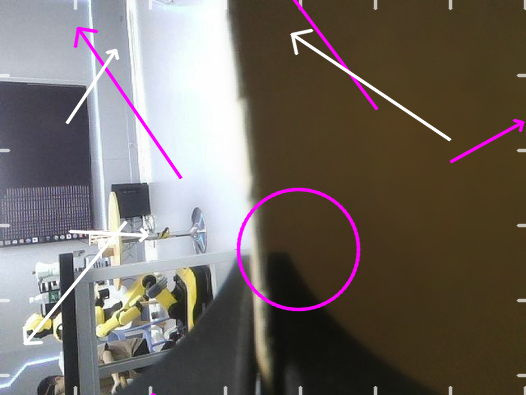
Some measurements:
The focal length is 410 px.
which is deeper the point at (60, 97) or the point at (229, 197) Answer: point at (60, 97)
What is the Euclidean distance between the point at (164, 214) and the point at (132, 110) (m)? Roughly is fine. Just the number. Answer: 1.3
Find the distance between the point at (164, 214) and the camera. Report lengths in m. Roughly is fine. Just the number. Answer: 4.5
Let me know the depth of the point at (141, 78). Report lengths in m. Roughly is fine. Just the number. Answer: 4.8
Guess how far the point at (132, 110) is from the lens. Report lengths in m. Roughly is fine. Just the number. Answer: 4.7
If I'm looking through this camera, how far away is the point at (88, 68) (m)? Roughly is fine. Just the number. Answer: 4.5
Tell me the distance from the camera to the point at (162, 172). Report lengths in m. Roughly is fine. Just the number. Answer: 4.5
